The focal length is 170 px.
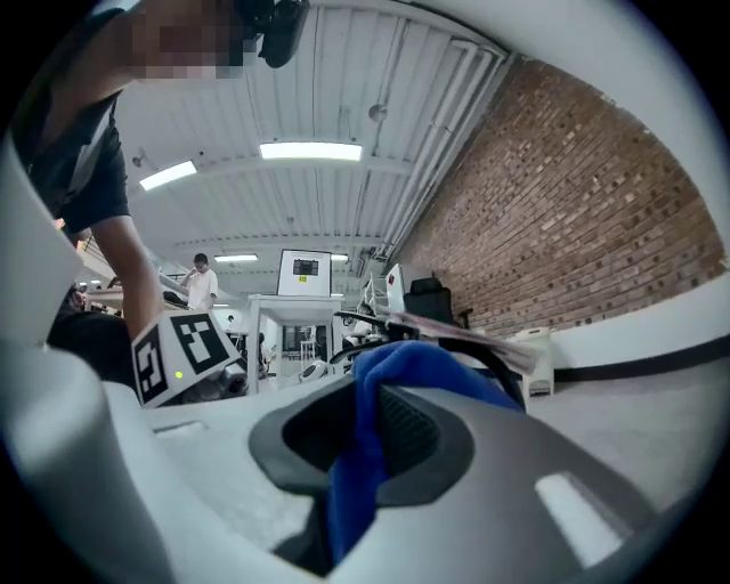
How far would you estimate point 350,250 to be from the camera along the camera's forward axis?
420.4cm

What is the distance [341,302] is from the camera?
1.095 meters

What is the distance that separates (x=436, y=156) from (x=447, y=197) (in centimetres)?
55.5

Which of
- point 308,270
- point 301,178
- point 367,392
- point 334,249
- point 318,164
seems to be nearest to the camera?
point 367,392

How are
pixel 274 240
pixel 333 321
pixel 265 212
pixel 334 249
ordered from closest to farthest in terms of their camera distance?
pixel 333 321 < pixel 265 212 < pixel 274 240 < pixel 334 249

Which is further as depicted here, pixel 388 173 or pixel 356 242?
pixel 356 242

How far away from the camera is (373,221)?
3445 millimetres

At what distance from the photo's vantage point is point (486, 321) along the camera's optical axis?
4.970 feet

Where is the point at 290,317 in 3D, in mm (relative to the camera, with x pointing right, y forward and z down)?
(-629, 1343, 209)

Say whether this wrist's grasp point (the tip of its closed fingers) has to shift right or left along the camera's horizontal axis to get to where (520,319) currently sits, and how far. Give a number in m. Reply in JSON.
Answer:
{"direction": "right", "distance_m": 1.279}

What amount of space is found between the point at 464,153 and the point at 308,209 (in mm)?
2658

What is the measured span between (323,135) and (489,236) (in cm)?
229.2

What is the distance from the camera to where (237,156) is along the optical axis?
169.3 cm

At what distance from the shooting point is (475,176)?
1485 millimetres

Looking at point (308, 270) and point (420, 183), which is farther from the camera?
point (420, 183)

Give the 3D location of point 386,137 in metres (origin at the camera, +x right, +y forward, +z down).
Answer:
(0.255, 1.794, -2.026)

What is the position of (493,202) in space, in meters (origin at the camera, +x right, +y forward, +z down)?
(1.218, 1.325, -0.866)

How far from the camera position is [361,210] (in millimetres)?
3108

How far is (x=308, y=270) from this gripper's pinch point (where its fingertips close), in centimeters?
134.0

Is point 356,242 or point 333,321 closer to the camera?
point 333,321

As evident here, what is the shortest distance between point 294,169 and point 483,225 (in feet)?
8.557

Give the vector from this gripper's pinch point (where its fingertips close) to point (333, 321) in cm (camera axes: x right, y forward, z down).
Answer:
(-20.1, 95.9, 12.9)

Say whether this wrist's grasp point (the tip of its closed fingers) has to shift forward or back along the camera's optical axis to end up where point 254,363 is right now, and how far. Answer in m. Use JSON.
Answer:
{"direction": "forward", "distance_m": 0.725}

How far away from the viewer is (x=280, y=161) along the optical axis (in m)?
1.799

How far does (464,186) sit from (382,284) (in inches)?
98.26

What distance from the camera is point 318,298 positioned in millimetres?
1056

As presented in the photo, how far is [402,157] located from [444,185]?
728 mm
